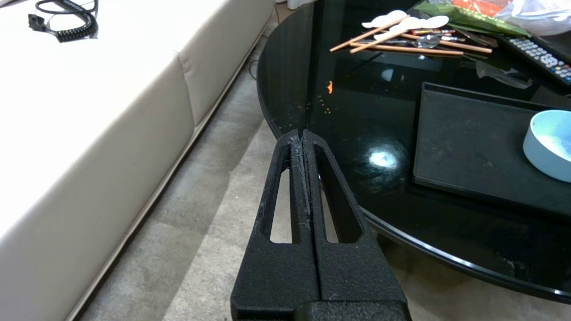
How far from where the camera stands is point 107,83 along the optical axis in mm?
709

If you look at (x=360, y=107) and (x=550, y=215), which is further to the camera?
(x=360, y=107)

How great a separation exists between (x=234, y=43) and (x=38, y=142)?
777 millimetres

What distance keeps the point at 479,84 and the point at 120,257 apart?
95.5 centimetres

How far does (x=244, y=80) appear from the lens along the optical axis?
4.739 feet

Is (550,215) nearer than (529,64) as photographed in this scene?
Yes

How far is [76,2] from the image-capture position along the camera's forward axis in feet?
3.175

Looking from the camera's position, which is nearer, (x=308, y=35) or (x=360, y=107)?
(x=360, y=107)

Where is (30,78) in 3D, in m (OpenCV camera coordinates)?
(-0.577, -0.187, 0.715)

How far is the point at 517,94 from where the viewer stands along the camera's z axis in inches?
25.19

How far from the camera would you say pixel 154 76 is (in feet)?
2.483

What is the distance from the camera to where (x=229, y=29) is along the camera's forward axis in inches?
43.94

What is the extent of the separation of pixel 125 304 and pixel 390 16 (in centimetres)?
98.1

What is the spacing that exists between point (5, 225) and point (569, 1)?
1174mm

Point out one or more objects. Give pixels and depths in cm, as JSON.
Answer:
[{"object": "black tray", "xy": [464, 140], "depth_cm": 54.0}, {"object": "pale blue dish", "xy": [562, 144], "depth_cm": 53.0}]

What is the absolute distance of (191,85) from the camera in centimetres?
92.9

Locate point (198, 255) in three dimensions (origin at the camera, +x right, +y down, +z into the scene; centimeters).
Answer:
(-23.7, 25.8, 88.5)

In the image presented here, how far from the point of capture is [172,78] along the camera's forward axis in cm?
83.0
